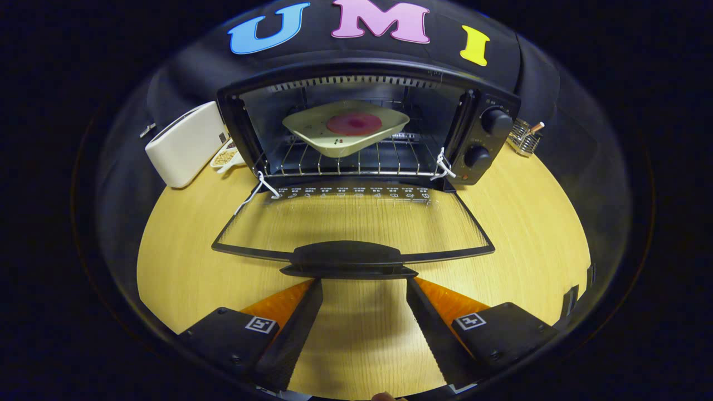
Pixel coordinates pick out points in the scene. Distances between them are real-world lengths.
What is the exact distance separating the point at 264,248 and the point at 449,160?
271mm

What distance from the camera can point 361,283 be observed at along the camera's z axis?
0.186m

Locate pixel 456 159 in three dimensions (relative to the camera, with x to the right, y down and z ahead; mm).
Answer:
(118, -69, 200)

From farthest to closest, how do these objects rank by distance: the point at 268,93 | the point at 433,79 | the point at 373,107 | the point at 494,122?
the point at 373,107, the point at 268,93, the point at 494,122, the point at 433,79

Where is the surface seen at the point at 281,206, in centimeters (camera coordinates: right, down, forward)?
(-11.5, -0.2, 24.4)

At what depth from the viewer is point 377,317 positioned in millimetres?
162

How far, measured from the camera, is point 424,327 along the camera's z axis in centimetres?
8.7

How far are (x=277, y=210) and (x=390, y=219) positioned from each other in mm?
158

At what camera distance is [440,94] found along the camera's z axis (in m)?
0.175

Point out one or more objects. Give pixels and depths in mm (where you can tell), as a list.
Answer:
- little wire rack (523, 139)
- cream-white toaster (186, 143)
- small white dish (228, 159): 297 mm
- pale wooden table (518, 222): 223 mm

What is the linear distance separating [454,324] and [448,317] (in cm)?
1.2

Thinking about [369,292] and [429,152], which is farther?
[429,152]

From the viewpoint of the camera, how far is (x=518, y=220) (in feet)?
0.738

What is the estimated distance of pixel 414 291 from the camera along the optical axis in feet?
0.394

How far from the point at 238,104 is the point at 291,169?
136 millimetres

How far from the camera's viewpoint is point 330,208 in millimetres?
241

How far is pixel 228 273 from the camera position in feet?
0.601

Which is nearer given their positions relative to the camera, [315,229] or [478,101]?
[478,101]
